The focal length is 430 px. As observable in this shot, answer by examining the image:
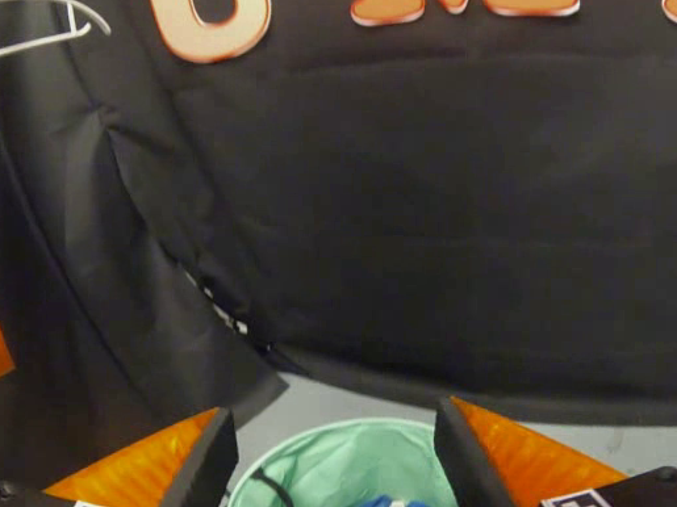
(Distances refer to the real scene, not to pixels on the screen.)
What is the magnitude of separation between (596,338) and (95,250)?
3.751 feet

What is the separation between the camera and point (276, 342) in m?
1.14

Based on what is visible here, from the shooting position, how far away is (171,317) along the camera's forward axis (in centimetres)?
99.6

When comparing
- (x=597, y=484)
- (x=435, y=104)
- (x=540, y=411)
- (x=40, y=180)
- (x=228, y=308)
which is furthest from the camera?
(x=228, y=308)

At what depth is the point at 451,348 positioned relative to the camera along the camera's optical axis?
902 mm

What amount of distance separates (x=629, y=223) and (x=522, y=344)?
37.3 cm

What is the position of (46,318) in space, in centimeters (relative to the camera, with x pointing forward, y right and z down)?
(75.3, -64.1, 17.2)

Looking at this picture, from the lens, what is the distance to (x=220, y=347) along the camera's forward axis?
103.7cm

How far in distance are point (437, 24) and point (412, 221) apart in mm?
397

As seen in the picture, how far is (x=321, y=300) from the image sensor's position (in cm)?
97.2

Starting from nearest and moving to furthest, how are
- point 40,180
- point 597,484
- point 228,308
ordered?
1. point 597,484
2. point 40,180
3. point 228,308

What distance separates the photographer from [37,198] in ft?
2.43

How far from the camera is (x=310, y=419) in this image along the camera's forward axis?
3.388ft

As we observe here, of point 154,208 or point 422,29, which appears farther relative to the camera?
point 154,208

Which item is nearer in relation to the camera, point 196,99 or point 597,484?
point 597,484

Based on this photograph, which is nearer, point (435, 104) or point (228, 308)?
point (435, 104)

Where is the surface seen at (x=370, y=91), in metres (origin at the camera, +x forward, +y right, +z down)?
(0.639, 0.054, -0.302)

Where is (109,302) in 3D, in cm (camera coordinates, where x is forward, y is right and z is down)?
(90.8, -55.7, 14.3)

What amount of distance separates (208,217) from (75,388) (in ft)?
1.92

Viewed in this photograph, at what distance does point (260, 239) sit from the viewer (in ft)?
3.07

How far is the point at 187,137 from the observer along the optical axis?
85.6 centimetres

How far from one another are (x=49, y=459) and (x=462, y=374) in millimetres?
1062

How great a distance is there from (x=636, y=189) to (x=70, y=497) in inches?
30.35
